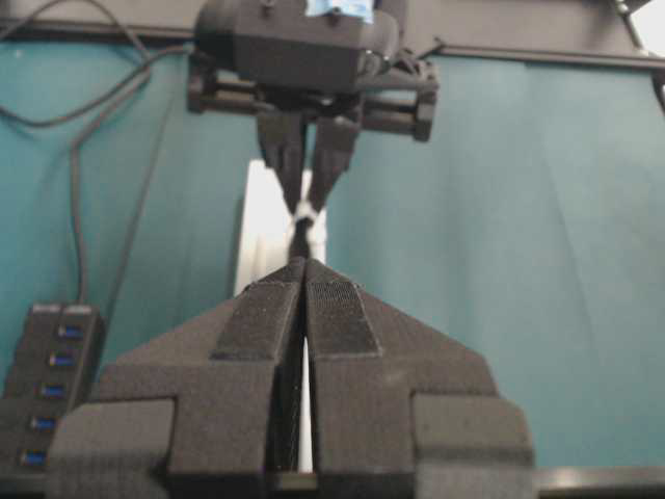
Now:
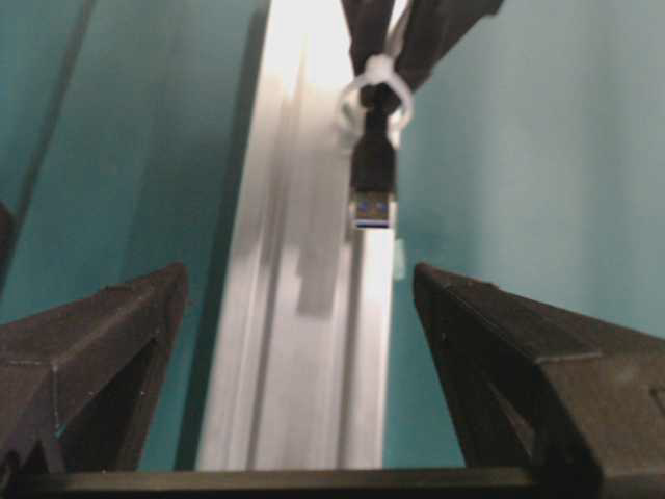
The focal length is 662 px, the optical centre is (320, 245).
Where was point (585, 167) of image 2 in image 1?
[445, 257]
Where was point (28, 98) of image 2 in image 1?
[114, 248]
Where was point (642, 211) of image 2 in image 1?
[482, 278]
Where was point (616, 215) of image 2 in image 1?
[466, 282]
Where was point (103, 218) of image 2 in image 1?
[162, 307]
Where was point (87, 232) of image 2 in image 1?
[154, 315]
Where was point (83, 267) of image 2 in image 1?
[152, 333]
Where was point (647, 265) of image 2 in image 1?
[487, 307]
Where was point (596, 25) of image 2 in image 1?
[447, 180]
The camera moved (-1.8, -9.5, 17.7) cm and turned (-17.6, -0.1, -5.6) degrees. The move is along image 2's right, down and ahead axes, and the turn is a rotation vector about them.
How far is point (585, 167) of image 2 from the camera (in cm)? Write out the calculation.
Same point in image 1: (445, 257)
Lens distortion: small
Without the rotation = (445, 257) rotated by (17.6, 0.1, 5.6) degrees = (460, 62)
Shift in x = 460 - 585 = -125 px
Pixels from centre = 460 - 320 = 140 px
Depth = (focal length * move right - pixels from centre * move ahead) / shift = (662 * (-1.8) - 140 * 17.7) / (-125) = (-1191.6 - 2478) / (-125) = -3669.6 / (-125) = 29.4 cm
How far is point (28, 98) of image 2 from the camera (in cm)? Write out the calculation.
Same point in image 1: (114, 248)
Lens distortion: small
Without the rotation = (114, 248) rotated by (17.6, 0.1, 5.6) degrees = (116, 17)
Shift in x = 116 - 28 = 88 px
Pixels from centre = 116 - 320 = -204 px
Depth = (focal length * move right - pixels from centre * move ahead) / shift = (662 * (-1.8) - (-204) * 17.7) / 88 = (-1191.6 - (-3610.8)) / 88 = 2419.2 / 88 = 27.5 cm
